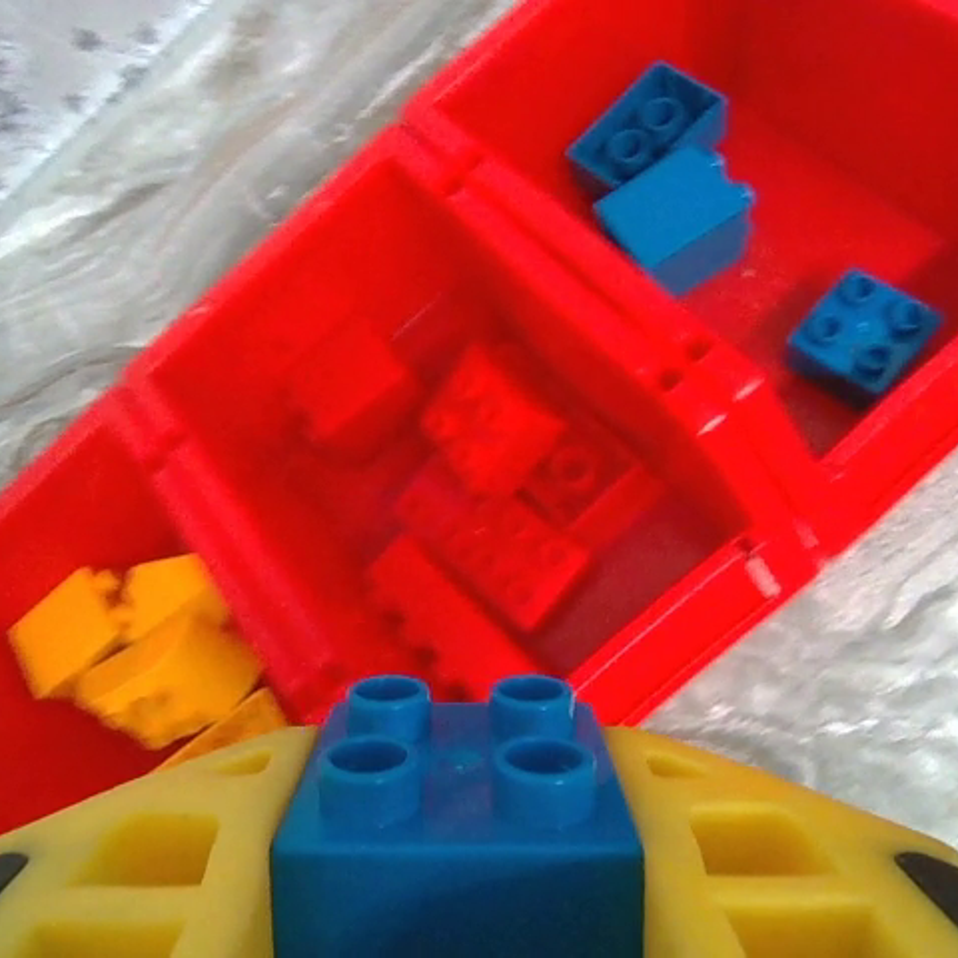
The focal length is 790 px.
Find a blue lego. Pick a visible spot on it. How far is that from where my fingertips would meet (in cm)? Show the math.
Where the fingertips would meet: pixel (453, 774), depth ≈ 9.3 cm
Blue lego: pixel (448, 829), depth ≈ 7.0 cm
Forward = object depth - fingertip depth = 7.0 - 9.3 = -2.3 cm
Right of the fingertips ≈ -0.1 cm
Down from the fingertips ≈ -0.4 cm
Distance = √(forward² + right² + down²) = √((-2.3)² + (-0.1)² + (-0.4)²) = 2.3 cm
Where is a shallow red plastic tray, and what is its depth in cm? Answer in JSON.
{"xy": [266, 440], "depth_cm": 29.5}
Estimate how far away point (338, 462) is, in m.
0.30
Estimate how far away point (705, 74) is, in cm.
28.4
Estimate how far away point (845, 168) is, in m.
0.27
